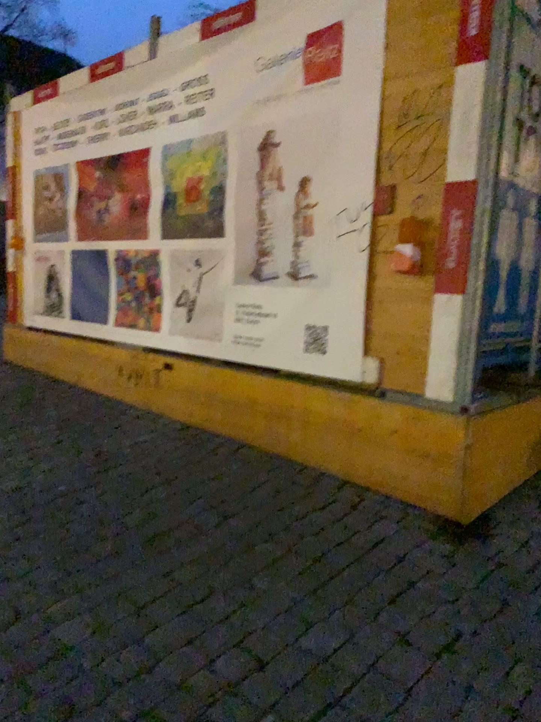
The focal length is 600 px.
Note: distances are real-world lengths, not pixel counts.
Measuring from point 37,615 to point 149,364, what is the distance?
8.17ft

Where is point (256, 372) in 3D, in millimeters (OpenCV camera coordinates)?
(-79, 118, 3674)

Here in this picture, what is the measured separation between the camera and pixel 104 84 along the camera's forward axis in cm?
467

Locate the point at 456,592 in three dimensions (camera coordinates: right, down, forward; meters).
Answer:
(0.70, 0.89, 2.23)

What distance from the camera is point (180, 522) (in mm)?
2701

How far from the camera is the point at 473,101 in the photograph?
2602 mm

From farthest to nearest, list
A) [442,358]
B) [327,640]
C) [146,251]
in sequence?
[146,251] → [442,358] → [327,640]

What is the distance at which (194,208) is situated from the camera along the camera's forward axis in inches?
156

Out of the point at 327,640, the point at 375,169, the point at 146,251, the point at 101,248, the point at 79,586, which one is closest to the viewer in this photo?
the point at 327,640

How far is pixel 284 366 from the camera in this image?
352cm

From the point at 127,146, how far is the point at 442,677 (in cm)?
401

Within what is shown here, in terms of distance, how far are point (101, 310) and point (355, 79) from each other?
2798mm

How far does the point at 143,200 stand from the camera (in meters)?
4.36

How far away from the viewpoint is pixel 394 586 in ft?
7.39

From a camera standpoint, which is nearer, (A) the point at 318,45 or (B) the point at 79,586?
(B) the point at 79,586

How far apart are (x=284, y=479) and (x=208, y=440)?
0.75 m

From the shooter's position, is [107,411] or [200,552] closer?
[200,552]

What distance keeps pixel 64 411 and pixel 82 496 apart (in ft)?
5.21

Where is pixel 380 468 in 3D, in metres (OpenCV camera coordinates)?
(0.56, 0.58, 3.04)

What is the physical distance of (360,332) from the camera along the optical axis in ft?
10.3

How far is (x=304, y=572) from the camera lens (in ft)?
7.66

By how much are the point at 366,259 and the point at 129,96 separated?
8.17 feet

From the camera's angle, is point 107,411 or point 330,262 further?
point 107,411
